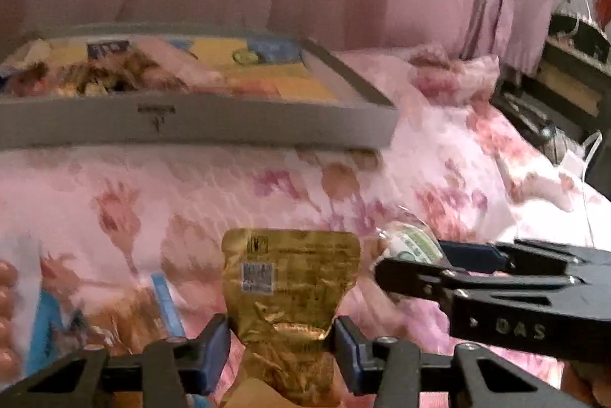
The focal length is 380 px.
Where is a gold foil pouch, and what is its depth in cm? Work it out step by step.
Pixel: (289, 277)
Edges: (286, 398), (291, 229)
Size in pixels = sqrt((291 - 286)**2 + (398 - 229)**2) = 169 px
True size ~ 6.5 cm
Distance from the camera = focal length * true size / size in pixels = 380 * 6.5 / 169 = 14.6 cm
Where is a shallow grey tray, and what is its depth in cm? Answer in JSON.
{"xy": [163, 125], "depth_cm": 22.5}
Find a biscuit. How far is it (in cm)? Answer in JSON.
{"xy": [411, 243], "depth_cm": 21.1}
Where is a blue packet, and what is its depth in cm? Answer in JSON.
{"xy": [51, 323], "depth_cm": 15.1}
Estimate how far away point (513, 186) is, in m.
0.394
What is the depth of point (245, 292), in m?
0.142
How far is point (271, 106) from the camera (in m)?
0.238
